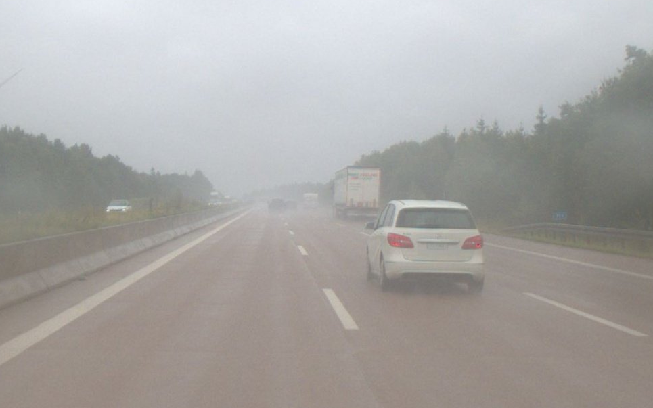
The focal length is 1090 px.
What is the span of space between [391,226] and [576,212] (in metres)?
33.1

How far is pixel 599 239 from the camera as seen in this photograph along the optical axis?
48.5 m

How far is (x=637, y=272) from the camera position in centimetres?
2534

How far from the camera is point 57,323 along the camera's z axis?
1321 cm

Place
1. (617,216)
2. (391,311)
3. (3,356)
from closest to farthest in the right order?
1. (3,356)
2. (391,311)
3. (617,216)

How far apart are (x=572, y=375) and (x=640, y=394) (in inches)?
37.7

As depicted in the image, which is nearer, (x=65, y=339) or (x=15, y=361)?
(x=15, y=361)

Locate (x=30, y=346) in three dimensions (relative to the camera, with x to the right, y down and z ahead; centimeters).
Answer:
(-305, 140, 1119)

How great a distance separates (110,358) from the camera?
34.4 ft

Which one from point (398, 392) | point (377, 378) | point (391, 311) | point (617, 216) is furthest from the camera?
point (617, 216)

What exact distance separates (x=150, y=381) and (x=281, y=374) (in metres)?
1.16

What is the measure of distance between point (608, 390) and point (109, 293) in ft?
33.5

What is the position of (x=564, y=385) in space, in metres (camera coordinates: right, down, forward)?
(2.01, 1.46, 9.34)

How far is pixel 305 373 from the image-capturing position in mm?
9877

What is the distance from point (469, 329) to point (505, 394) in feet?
26.6

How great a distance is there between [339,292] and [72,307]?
15.8ft

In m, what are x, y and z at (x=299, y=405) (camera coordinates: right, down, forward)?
(-0.21, 1.47, 8.34)

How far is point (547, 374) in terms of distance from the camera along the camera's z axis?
9871mm

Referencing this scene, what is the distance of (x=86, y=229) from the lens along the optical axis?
22.8 m

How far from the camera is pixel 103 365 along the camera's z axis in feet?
33.0

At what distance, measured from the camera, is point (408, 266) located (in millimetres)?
17100

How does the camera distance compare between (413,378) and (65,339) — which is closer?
(413,378)

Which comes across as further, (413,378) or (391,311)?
(391,311)
